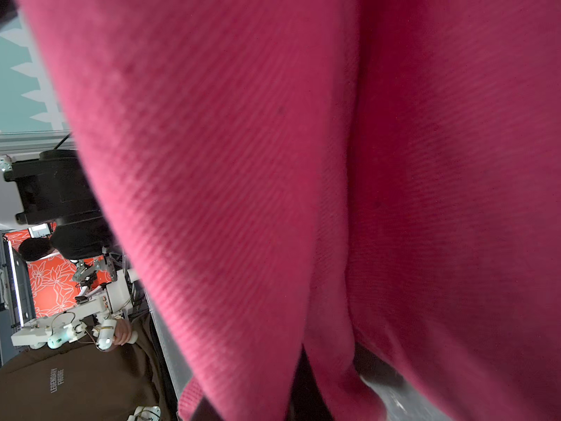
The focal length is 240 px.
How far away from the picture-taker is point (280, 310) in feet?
0.199

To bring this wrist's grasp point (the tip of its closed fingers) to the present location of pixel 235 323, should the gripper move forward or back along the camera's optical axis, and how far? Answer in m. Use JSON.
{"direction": "back", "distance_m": 0.041}

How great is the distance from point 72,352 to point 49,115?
0.844 metres

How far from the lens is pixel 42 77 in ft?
1.385

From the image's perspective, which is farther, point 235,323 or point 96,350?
point 96,350

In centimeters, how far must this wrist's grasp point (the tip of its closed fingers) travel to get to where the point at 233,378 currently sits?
4.1

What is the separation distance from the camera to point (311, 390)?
0.208 feet

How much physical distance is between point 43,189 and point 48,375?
0.976 m

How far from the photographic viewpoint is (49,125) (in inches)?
20.31

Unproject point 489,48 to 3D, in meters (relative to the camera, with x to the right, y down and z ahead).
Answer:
(0.041, -0.030, 0.050)

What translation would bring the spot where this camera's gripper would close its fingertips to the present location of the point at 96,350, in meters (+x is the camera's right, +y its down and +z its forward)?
(-0.709, 0.458, 0.771)

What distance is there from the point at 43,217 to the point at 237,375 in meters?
0.327

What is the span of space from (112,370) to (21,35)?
3.220 ft

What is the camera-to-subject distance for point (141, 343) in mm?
908

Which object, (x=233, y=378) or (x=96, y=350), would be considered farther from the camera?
(x=96, y=350)

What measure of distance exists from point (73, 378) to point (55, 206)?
0.929 metres

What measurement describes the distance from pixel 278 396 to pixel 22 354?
4.351ft

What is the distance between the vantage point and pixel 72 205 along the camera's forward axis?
26.3 cm

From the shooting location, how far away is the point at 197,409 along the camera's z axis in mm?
57

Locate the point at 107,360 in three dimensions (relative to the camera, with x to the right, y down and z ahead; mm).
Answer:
(-663, 534, 856)

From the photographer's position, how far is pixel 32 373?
787 millimetres

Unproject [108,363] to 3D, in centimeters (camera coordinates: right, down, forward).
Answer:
(-65.6, 54.0, 85.0)

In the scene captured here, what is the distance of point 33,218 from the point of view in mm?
244
